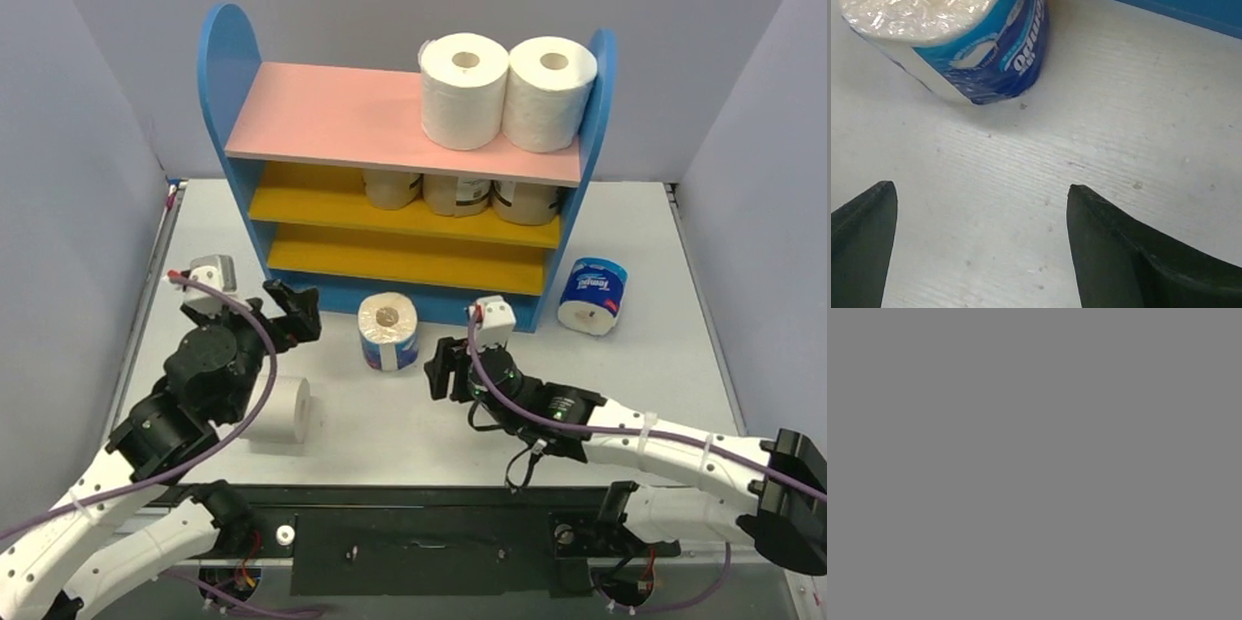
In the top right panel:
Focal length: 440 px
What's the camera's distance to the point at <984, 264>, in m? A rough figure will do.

0.29

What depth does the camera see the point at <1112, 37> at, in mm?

310

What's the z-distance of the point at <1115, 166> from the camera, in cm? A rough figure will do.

29

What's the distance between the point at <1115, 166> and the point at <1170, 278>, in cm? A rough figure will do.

22

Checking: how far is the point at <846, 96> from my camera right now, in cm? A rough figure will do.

34

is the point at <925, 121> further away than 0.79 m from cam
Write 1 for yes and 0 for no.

0

